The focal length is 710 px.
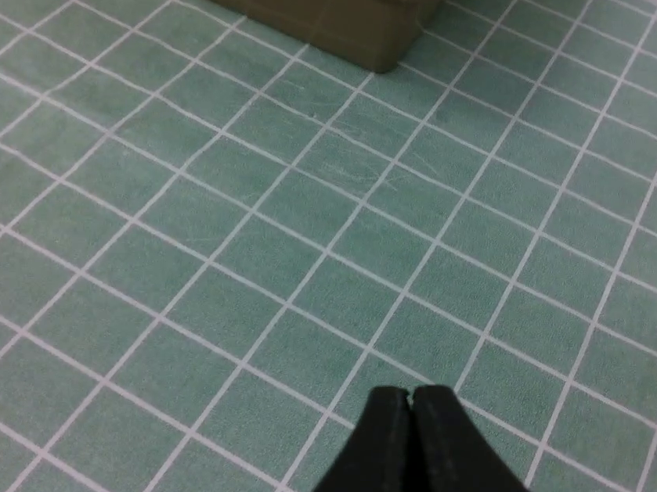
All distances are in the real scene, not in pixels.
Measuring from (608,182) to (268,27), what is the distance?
24.6 cm

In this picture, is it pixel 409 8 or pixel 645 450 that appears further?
pixel 409 8

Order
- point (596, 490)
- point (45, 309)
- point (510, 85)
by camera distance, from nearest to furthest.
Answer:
point (596, 490) → point (45, 309) → point (510, 85)

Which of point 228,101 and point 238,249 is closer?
point 238,249

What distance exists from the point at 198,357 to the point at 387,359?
3.63 inches

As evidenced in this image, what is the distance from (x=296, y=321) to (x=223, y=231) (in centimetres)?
6.7

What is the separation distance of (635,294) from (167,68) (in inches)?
12.32

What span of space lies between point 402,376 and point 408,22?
0.21m

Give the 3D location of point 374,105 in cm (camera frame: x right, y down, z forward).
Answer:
(3.0, -9.0, 45.3)

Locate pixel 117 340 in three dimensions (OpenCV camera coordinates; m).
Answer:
(-0.101, 0.046, 0.352)

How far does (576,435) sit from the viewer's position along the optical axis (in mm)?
337

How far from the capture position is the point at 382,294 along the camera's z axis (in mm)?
375

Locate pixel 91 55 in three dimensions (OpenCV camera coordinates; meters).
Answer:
(-0.147, -0.118, 0.459)

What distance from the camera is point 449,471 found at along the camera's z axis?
86 millimetres

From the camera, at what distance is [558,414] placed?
342mm

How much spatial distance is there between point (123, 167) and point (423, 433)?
0.35 metres

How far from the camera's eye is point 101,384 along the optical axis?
33.9 cm

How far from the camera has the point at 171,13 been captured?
0.49 m

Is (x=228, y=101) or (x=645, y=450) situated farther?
(x=228, y=101)

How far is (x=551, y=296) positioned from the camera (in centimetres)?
38.2

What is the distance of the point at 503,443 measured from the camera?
0.33m

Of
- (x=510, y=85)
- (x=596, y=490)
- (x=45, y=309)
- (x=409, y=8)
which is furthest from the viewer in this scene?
(x=510, y=85)

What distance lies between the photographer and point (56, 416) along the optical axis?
1.081 ft
